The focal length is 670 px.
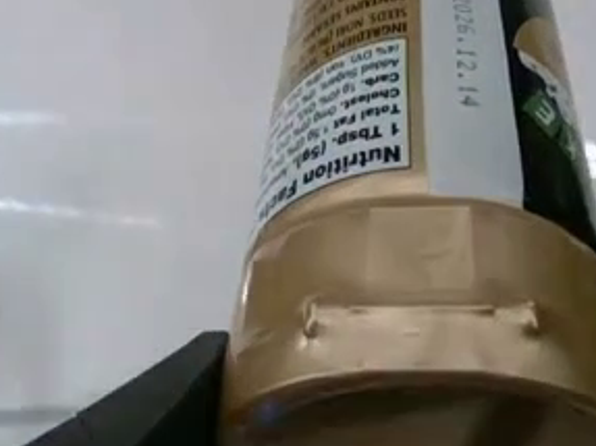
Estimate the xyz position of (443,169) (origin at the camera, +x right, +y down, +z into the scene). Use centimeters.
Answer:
(1.9, -0.7, 8.6)

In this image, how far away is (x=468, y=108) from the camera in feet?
0.303

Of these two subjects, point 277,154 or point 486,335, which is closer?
point 486,335

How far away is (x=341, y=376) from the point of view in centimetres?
7.4

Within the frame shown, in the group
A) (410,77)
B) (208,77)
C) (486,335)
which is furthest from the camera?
(208,77)

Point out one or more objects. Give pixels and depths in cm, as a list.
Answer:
- tan-lidded spice jar (420,175): 8.6 cm

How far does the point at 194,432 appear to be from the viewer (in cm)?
8.3

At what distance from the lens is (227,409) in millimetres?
86

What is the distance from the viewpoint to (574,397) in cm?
7.3

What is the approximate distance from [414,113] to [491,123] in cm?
1.1

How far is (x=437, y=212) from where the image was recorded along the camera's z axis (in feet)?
0.270

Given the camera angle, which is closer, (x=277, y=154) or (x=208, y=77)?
(x=277, y=154)

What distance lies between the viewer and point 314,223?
0.290ft

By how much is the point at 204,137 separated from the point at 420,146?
30.3 centimetres

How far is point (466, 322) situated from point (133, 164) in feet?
1.125

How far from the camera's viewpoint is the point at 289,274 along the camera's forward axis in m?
0.086

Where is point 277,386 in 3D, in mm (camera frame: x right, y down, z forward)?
(-2, 19, 78)

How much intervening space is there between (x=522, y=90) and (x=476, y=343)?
43 mm
